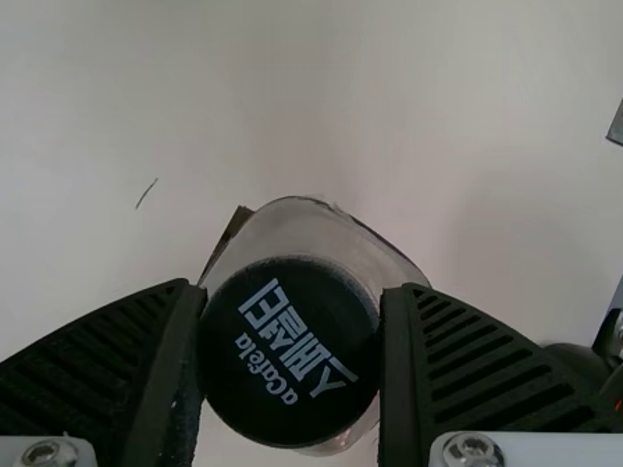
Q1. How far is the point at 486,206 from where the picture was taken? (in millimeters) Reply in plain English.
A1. Depth: 317 millimeters.

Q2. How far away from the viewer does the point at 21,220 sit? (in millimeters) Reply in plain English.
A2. About 348 millimeters from the camera.

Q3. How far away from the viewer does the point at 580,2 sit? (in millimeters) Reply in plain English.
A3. It's roughly 327 millimeters from the lens.

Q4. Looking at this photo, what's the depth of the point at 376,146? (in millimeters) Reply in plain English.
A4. Depth: 329 millimeters.

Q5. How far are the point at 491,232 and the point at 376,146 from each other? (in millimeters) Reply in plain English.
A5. Roughly 86 millimeters.

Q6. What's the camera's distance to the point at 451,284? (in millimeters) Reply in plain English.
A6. Roughly 313 millimeters from the viewpoint.

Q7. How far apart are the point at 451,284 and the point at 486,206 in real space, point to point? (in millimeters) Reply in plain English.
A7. Just about 51 millimeters.

